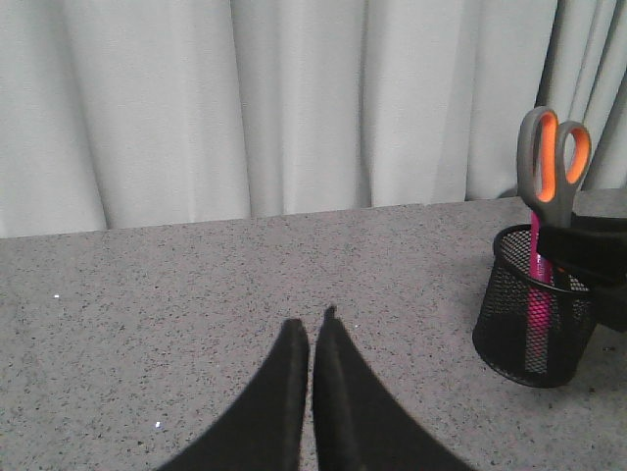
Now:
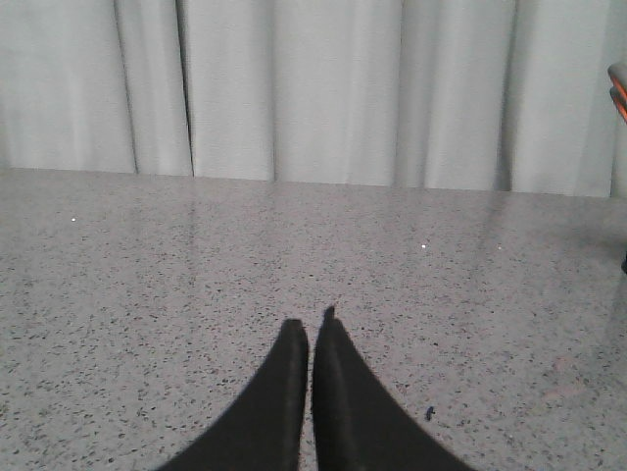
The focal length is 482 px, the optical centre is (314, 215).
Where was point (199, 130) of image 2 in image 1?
out of view
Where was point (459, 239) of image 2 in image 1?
[318, 314]
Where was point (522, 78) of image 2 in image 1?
[375, 86]
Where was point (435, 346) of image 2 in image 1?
out of view
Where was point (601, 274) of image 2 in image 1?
[456, 351]
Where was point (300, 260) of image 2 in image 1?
[130, 410]
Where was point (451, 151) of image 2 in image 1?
[307, 172]
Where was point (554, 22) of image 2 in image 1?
[404, 25]
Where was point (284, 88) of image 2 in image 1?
[96, 118]
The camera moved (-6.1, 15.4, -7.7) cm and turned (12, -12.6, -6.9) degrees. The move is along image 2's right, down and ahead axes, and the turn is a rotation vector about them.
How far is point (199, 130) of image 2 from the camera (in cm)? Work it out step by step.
Match in image 1: out of view, so can't triangulate
Depth ≈ 61.0 cm
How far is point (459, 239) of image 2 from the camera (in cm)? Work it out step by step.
Match in image 1: (318, 314)
Lens distortion: small
With the camera's turn undone = (318, 314) rotated by (-12, 12.6, 6.9) degrees = (410, 436)
Disparity in y = 436 − 239 = 197 px
Pixels from centre = 436 − 215 = 221 px
Depth = (focal length × move down − pixels from centre × move ahead) ÷ disparity = (482 × 15.4 − 221 × (-7.7)) ÷ 197 = (7422.8 − (-1701.7)) ÷ 197 = 9124.5 ÷ 197 = 46.3 cm
